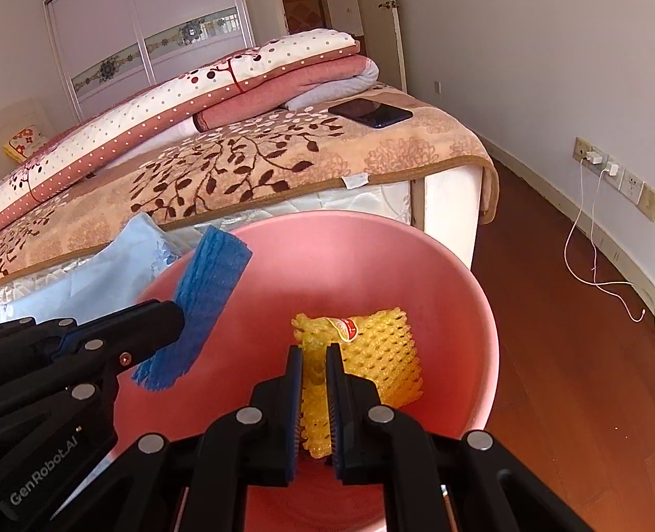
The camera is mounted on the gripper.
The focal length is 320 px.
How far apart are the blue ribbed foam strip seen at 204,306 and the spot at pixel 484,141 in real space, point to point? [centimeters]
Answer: 177.1
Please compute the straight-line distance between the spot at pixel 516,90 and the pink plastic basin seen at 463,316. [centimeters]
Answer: 146.1
